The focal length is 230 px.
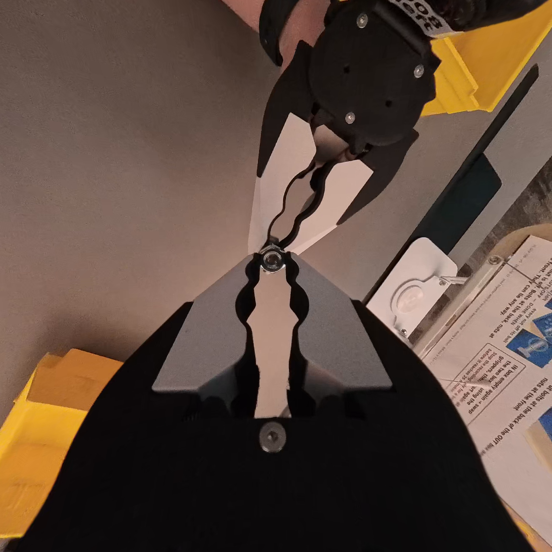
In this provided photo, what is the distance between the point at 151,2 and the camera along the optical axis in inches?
8.86

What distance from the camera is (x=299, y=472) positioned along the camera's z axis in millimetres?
45

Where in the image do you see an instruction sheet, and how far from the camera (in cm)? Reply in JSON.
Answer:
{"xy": [507, 358], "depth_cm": 28.6}

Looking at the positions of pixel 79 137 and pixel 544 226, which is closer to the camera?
pixel 79 137

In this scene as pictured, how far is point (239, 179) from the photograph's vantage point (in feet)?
1.01

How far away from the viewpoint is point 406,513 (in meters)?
0.04

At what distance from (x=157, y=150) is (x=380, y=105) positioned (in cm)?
24.4

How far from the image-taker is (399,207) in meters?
0.40

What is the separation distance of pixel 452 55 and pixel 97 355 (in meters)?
0.56

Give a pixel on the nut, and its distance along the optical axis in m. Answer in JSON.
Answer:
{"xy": [271, 262], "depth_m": 0.150}

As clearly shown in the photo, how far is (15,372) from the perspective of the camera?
31.3 centimetres

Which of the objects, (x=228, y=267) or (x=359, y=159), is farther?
(x=228, y=267)

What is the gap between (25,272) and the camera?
0.28 metres

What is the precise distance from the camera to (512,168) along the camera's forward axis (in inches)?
17.26

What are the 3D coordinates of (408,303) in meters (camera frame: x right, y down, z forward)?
(0.273, 0.056, 0.478)

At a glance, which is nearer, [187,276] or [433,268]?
[187,276]

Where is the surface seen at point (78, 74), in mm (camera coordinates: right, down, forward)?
(-195, -199, 228)

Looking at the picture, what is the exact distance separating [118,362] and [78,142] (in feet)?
0.95

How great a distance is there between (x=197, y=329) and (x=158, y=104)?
289 mm
